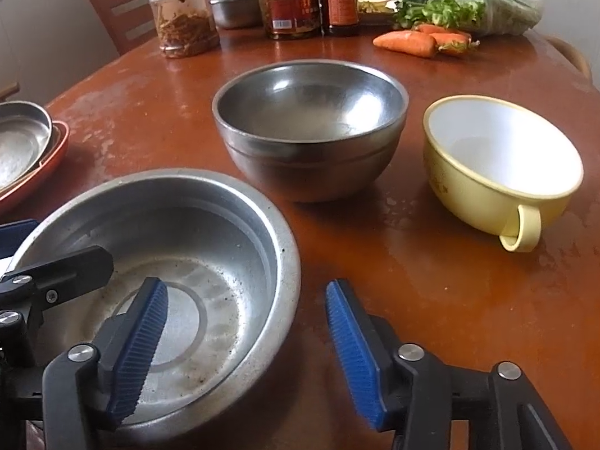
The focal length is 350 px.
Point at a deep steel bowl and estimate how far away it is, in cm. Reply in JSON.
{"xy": [309, 130], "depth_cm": 22.7}
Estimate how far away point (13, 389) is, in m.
0.06
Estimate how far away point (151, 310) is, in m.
0.10
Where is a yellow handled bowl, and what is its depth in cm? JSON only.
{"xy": [500, 169], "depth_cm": 20.1}
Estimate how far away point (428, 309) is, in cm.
14.7
